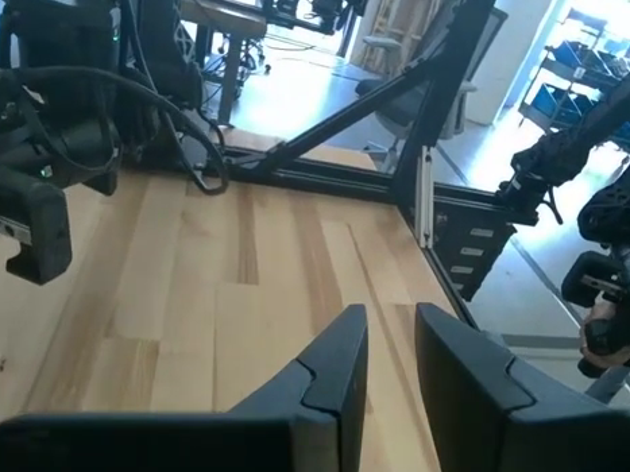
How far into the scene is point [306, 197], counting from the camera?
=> 0.647 m
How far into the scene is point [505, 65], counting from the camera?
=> 4.033 m
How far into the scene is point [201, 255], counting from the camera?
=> 0.485 m
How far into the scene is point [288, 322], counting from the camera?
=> 0.432 m
